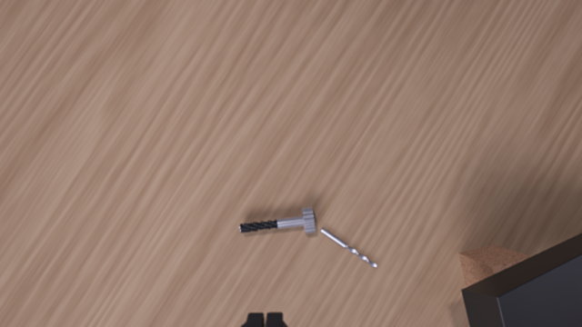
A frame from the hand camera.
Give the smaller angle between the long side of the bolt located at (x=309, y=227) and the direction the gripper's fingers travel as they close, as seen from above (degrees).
5
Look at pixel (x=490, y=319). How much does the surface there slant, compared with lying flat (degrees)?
67
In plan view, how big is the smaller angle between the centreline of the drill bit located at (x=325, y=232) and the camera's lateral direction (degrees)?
34
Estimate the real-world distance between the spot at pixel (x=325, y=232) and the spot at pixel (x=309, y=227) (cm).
2.5
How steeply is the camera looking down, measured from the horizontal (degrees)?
87
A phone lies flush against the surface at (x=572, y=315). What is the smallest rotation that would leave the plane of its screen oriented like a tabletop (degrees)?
23
